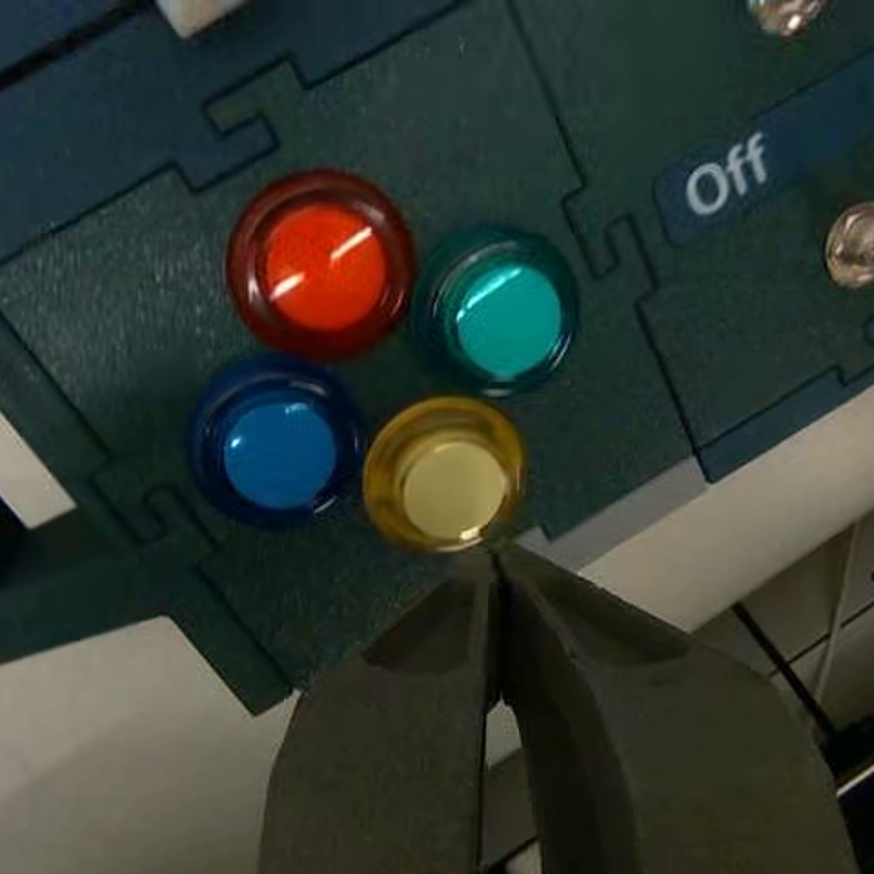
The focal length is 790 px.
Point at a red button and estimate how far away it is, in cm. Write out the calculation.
Pixel: (321, 266)
Edge pixels: (230, 241), (412, 286)
Apparent span = √((412 − 230)² + (286 − 241)²) = 187 px
Physical span ≈ 3.2 cm
Distance = focal length × physical span ÷ apparent span = 790 × 3.2 ÷ 187 = 13.5 cm
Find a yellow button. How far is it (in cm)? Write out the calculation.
Pixel: (445, 477)
Edge pixels: (363, 474), (525, 474)
Apparent span = 525 − 363 = 162 px
Physical span ≈ 3.3 cm
Distance = focal length × physical span ÷ apparent span = 790 × 3.3 ÷ 162 = 16.1 cm
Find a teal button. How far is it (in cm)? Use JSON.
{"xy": [497, 312], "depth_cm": 14.4}
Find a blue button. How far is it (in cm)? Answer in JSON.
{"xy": [279, 443], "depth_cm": 14.3}
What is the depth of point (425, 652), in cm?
9.3
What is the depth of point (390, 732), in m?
0.075
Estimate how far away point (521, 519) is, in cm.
16.9
